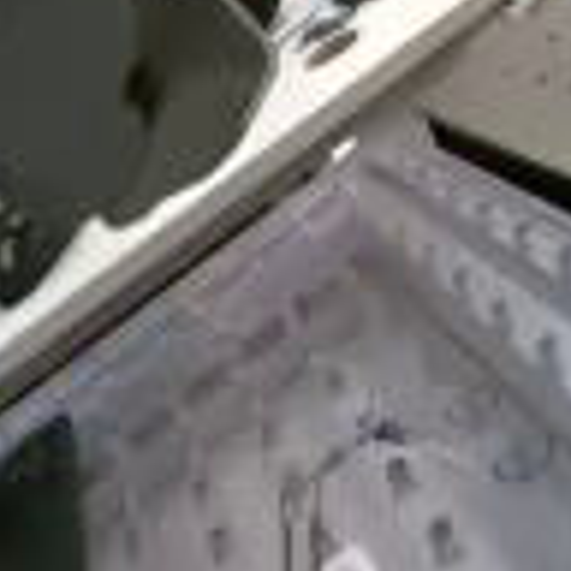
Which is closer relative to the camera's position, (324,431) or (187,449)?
(324,431)

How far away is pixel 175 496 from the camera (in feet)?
0.891

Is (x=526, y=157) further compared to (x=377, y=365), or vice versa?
(x=526, y=157)

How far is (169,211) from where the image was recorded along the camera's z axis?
27.01 inches

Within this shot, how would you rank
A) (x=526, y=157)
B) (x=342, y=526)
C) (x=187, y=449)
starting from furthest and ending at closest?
1. (x=526, y=157)
2. (x=187, y=449)
3. (x=342, y=526)

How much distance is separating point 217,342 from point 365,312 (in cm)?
7.0

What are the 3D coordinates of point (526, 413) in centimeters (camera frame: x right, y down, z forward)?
(6.4, 2.5, 22.0)

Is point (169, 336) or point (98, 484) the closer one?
point (98, 484)

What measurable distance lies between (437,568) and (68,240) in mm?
607

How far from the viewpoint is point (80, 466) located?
0.312 metres

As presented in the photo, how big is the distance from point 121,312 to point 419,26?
32.4cm

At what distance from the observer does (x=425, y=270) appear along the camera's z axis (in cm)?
29.6

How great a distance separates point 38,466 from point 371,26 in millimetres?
561

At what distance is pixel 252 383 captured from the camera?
0.980 ft

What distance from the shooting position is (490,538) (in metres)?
0.196

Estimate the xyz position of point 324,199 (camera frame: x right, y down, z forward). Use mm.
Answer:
(18, -31, 385)

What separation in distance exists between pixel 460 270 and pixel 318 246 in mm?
83

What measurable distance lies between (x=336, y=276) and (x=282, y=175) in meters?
0.383

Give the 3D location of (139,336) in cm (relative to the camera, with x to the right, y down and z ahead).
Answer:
(-6.7, 1.7, 37.5)

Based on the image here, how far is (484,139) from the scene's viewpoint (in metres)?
0.353

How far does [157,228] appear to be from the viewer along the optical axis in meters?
0.676

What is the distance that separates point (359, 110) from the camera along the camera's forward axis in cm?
71.3

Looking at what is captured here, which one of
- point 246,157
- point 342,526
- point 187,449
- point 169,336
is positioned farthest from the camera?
point 246,157
